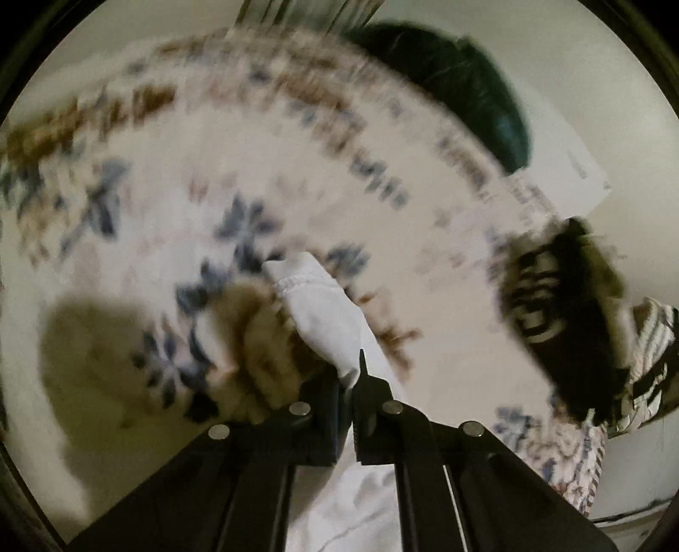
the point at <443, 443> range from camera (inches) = 2.5
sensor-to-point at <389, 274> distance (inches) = 9.8
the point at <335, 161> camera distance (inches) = 11.4
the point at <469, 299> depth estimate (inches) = 11.3
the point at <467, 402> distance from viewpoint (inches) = 8.7
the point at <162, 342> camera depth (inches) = 5.5
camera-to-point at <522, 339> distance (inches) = 12.1
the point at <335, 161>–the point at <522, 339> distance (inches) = 14.0
